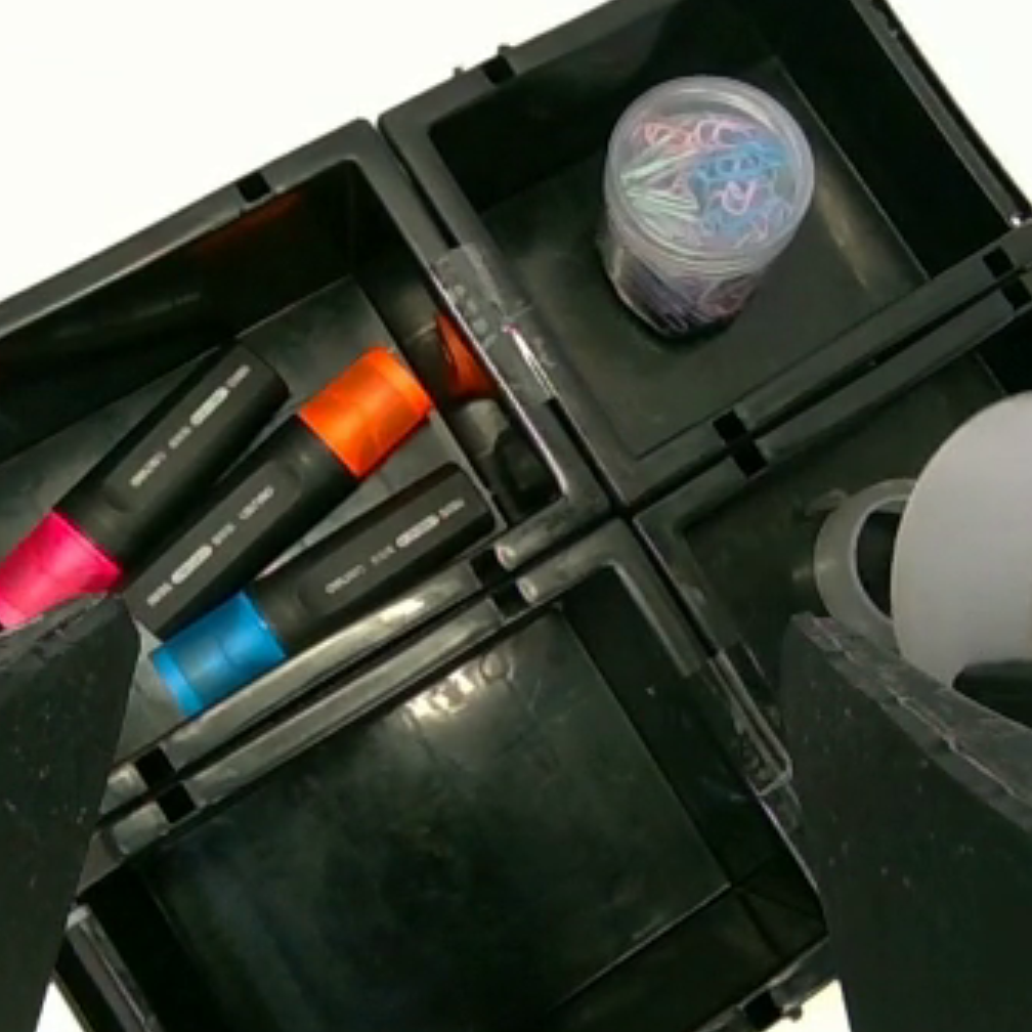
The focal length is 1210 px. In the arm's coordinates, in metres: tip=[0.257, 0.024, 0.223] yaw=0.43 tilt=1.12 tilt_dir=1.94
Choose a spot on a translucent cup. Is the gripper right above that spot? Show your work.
Translucent cup: pixel (704, 152)
Going straight down, the gripper lands at: (387, 724)
Gap right in the picture ≈ 0.083 m
Gap up in the picture ≈ 0.159 m
Picture right, in the arm's axes = (cos(yaw), sin(yaw)) = (cos(0.43), sin(0.43)) = (0.909, 0.417)
Picture up, in the arm's axes = (-sin(yaw), cos(yaw)) = (-0.417, 0.909)
Move = gap right × picture right + gap up × picture up = 0.083 × (0.909, 0.417) + 0.159 × (-0.417, 0.909) = (0.009, 0.179) m
New position = tip + move = (0.257, 0.024) + (0.009, 0.179) = (0.266, 0.203) m
Length of the move = √(0.009² + 0.179²) = 0.179 m
Lined up (within 0.02 m)? 0.179 ≥ 0.02, so no
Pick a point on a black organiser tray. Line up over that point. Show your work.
Black organiser tray: pixel (916, 219)
Going straight down, the gripper lands at: (387, 724)
Gap right in the picture ≈ 0.166 m
Gap up in the picture ≈ 0.164 m
Picture right, in the arm's axes = (cos(yaw), sin(yaw)) = (cos(0.43), sin(0.43)) = (0.909, 0.417)
Picture up, in the arm's axes = (-sin(yaw), cos(yaw)) = (-0.417, 0.909)
Move = gap right × picture right + gap up × picture up = 0.166 × (0.909, 0.417) + 0.164 × (-0.417, 0.909) = (0.083, 0.218) m
New position = tip + move = (0.257, 0.024) + (0.083, 0.218) = (0.340, 0.242) m
Length of the move = √(0.083² + 0.218²) = 0.233 m
Lined up already (within 0.02 m)? 0.233 ≥ 0.02, so no
